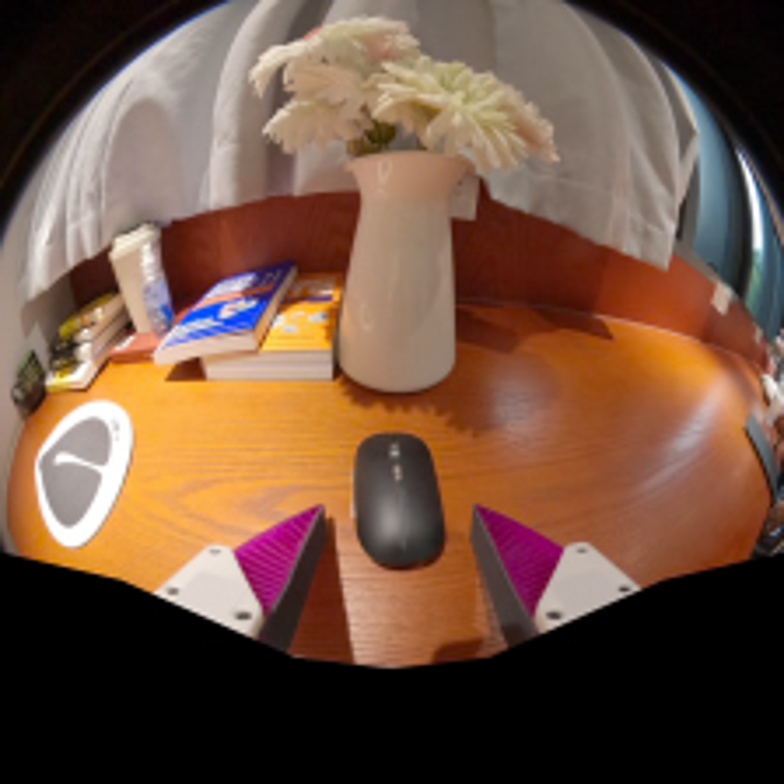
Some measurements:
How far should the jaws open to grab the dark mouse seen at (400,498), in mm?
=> roughly 54 mm
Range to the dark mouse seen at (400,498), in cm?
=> roughly 18.5 cm
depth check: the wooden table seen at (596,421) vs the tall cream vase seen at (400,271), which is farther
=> the wooden table
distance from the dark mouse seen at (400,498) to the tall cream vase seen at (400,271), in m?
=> roughly 0.179 m
